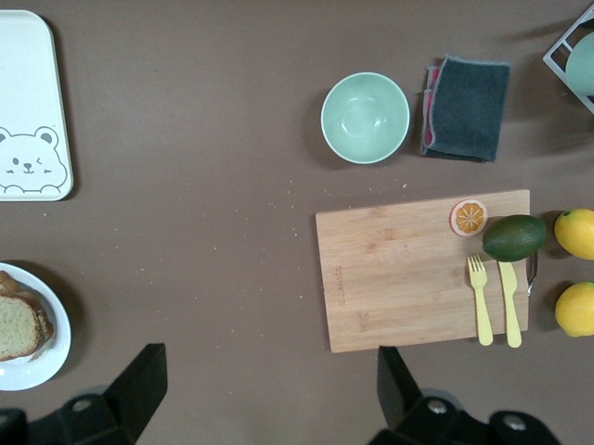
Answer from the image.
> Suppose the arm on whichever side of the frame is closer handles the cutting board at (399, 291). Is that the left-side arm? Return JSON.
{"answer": "no"}
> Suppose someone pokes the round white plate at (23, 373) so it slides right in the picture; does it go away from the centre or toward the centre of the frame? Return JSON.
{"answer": "toward the centre"}
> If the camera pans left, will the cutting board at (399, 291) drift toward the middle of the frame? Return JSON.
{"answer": "no"}
